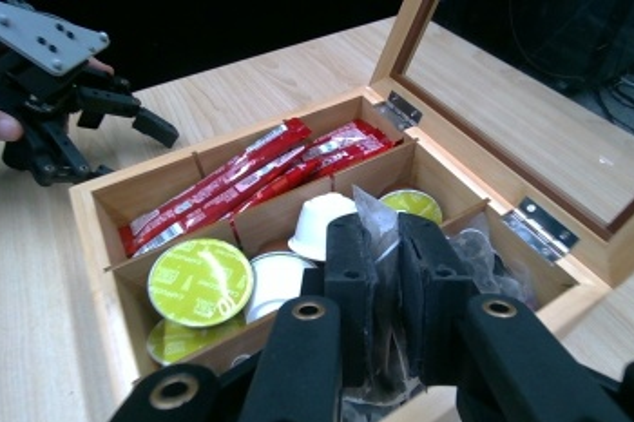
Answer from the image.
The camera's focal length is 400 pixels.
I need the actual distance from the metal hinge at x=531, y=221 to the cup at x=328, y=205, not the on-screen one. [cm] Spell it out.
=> Twelve centimetres
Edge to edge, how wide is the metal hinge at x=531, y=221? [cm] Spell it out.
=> Two centimetres
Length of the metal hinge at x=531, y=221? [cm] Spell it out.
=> Four centimetres
